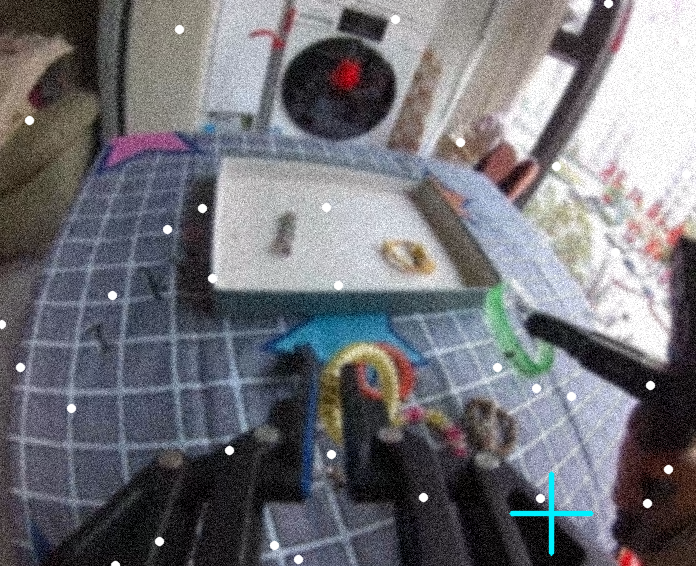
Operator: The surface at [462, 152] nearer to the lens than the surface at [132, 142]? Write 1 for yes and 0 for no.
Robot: 0
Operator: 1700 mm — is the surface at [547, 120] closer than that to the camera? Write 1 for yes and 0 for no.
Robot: 1
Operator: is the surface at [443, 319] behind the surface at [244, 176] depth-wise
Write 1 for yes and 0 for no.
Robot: 0
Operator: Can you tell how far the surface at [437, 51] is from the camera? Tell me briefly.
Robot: About 1169 mm.
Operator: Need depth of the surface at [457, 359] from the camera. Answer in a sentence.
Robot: The surface at [457, 359] sits about 272 mm away.
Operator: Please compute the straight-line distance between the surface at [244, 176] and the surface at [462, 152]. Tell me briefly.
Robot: Around 1000 mm.
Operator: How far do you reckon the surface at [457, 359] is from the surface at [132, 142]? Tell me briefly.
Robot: Roughly 517 mm.
